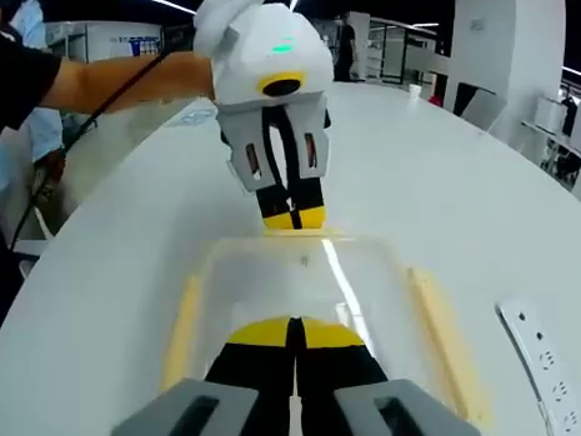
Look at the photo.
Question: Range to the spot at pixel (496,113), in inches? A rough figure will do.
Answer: 40 inches

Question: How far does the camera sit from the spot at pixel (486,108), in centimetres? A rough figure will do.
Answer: 113 centimetres

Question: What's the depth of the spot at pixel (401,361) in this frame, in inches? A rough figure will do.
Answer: 7 inches

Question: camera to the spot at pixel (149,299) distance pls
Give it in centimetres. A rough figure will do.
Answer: 23 centimetres

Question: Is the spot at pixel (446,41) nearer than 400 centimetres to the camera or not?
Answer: Yes

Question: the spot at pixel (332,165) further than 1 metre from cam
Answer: No

